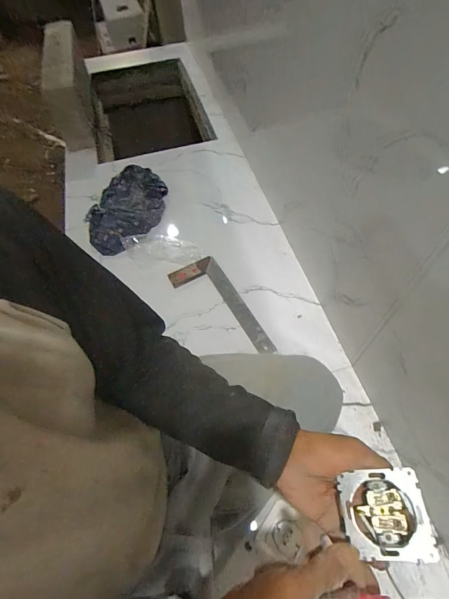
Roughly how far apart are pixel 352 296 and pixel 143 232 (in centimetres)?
59.9

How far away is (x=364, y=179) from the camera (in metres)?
0.47

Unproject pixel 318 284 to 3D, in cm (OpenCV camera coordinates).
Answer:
(21.8, -3.4, 74.6)

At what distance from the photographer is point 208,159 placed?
116.4 centimetres

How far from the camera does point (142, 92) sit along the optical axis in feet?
6.04

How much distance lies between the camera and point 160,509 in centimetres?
40.3

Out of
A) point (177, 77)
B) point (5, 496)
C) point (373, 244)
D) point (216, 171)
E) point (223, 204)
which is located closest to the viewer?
point (5, 496)

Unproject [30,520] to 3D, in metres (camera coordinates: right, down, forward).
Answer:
(-0.133, 0.152, 0.221)

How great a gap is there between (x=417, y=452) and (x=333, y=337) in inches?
10.25

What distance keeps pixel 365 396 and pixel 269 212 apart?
55.9 centimetres

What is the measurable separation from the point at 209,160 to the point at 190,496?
1.06 metres

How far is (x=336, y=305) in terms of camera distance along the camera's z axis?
694 millimetres

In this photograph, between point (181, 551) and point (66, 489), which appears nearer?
point (66, 489)

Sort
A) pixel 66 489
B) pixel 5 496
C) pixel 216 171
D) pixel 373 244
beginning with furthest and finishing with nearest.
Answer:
pixel 216 171 > pixel 373 244 > pixel 66 489 > pixel 5 496

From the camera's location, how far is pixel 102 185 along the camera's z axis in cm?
103.6

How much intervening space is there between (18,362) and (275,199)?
3.411 feet

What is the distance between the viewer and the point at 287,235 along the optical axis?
0.90m

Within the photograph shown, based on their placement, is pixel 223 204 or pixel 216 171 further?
pixel 216 171

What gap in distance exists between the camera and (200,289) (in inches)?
32.20

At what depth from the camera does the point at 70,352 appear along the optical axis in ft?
0.79

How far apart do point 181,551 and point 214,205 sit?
0.85m

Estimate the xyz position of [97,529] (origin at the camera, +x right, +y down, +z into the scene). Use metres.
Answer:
(-0.119, 0.217, 0.303)

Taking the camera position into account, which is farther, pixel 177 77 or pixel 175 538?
pixel 177 77
